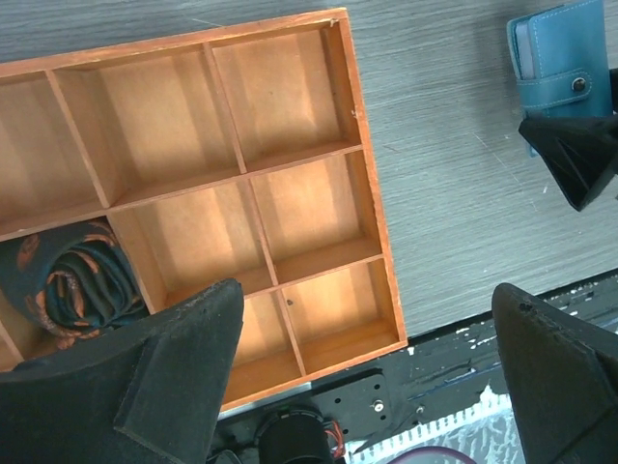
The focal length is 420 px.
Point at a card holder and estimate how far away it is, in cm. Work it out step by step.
Pixel: (555, 38)
Edge pixels: (513, 65), (606, 57)
Size in the image = √((606 - 513)² + (65 - 57)²) = 93 px
Actual size ≈ 6.3 cm
Distance from the camera = focal length · actual size / size in the image = 420 · 6.3 / 93 = 28.5 cm
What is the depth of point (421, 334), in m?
0.425
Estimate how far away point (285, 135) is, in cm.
31.3
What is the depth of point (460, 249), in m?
0.397
